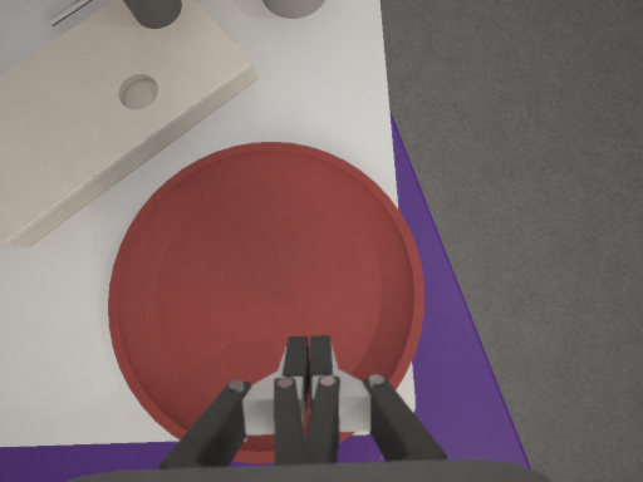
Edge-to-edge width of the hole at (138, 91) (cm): 2.1
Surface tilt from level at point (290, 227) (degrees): 0
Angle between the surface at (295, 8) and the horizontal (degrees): 83
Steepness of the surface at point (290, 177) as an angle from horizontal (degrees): 22
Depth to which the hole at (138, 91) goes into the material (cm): 0.6
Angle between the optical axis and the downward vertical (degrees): 11
